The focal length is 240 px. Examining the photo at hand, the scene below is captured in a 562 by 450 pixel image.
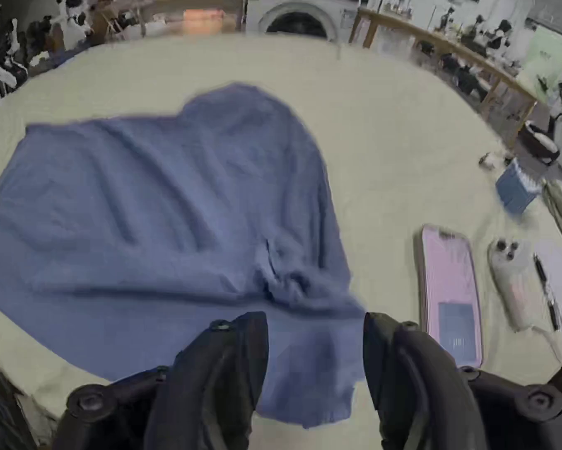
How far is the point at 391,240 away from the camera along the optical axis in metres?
0.240

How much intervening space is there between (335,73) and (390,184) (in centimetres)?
37.5

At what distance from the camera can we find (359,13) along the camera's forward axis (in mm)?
859

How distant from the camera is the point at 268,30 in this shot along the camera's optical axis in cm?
100.6

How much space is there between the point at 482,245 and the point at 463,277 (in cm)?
8.4

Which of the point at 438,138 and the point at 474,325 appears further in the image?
the point at 438,138

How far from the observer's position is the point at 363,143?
0.331 metres

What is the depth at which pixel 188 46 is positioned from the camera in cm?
58.7

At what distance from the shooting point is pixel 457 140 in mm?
393

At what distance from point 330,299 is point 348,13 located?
1386 millimetres

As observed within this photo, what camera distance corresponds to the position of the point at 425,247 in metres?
0.227

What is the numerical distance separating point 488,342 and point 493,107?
4.586 m

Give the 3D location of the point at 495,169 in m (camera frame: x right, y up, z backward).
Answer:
(0.467, 0.118, -0.359)

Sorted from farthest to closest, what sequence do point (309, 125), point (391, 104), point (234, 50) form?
point (234, 50) → point (391, 104) → point (309, 125)

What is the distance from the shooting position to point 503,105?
236.1 cm

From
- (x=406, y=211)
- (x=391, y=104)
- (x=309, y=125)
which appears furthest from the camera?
(x=391, y=104)

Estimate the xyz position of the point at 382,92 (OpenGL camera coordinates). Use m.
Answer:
(0.231, 0.315, -0.461)

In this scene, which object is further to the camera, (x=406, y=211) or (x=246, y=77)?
(x=246, y=77)

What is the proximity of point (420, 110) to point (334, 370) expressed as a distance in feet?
1.820

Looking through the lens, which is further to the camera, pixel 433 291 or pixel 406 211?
pixel 406 211

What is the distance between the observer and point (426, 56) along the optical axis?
361.2 cm

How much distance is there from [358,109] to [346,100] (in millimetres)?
36

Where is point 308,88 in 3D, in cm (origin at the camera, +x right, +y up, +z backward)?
(4.8, 27.4, -41.9)
